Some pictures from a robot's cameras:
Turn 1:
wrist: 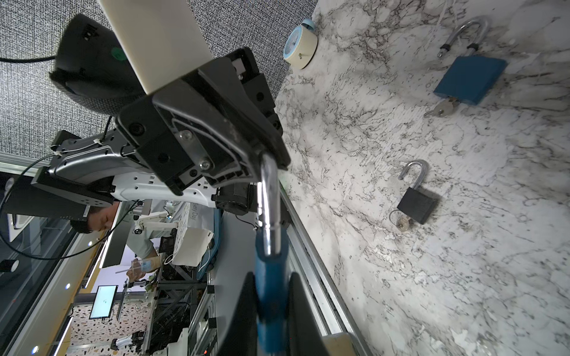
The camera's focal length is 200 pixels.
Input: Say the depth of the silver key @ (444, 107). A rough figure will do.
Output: 222 millimeters
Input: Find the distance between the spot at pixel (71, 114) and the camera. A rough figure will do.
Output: 562 millimeters
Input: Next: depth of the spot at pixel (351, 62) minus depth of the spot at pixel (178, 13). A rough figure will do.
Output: 267 millimeters
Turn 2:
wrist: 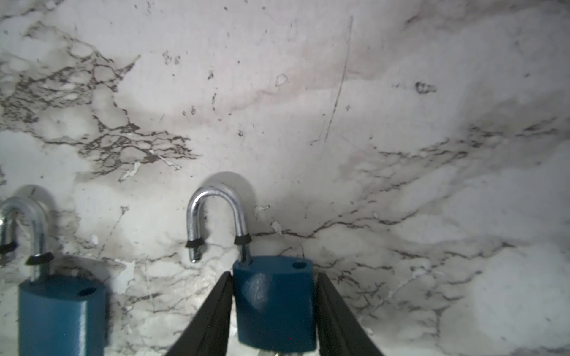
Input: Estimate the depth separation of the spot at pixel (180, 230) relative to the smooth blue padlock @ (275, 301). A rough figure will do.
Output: 22 millimeters
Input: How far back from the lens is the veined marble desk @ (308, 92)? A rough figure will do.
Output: 95 millimeters
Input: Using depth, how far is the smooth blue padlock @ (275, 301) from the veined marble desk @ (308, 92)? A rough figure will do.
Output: 89 millimeters
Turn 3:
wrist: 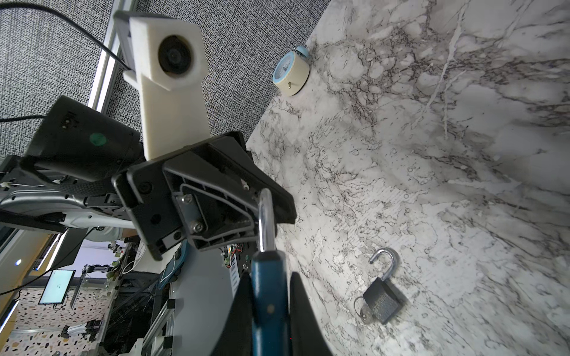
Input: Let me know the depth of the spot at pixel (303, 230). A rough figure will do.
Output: 344 millimeters
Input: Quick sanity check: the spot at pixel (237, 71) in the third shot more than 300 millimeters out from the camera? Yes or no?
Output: Yes
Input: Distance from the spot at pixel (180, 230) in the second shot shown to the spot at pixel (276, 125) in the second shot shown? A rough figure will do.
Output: 72 millimeters
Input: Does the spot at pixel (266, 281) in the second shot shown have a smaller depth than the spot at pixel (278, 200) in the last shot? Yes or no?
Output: Yes
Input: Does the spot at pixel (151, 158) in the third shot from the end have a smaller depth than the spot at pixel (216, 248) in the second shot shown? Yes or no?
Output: No
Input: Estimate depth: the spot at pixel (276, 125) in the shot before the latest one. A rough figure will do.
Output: 97 millimeters
